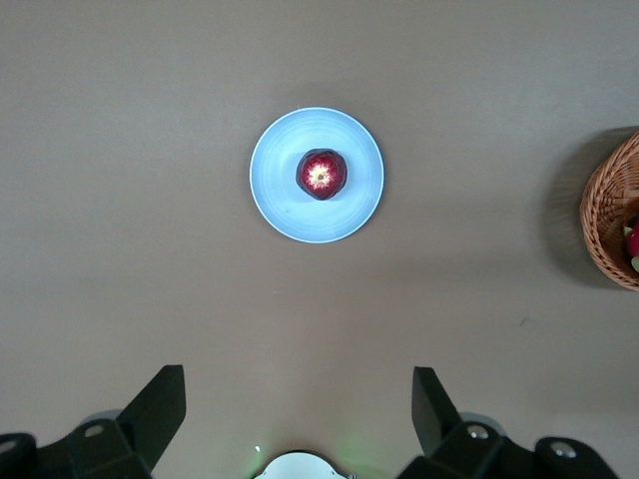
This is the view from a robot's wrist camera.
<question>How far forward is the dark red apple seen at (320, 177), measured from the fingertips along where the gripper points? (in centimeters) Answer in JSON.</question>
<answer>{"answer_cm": 36.0}</answer>
